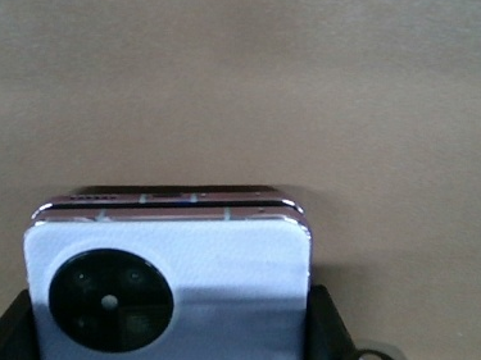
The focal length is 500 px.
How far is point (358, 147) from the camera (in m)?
0.133
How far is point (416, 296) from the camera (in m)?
0.146
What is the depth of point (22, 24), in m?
0.126
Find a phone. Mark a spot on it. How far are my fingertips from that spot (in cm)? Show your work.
Where the fingertips would meet: pixel (174, 301), depth ≈ 16.4 cm
Phone: pixel (168, 288), depth ≈ 12.6 cm
Forward = object depth - fingertip depth = 12.6 - 16.4 = -3.8 cm
Right of the fingertips ≈ 0.1 cm
Down from the fingertips ≈ -1.7 cm
Straight-line distance = √(forward² + right² + down²) = √((-3.8)² + 0.1² + (-1.7)²) = 4.2 cm
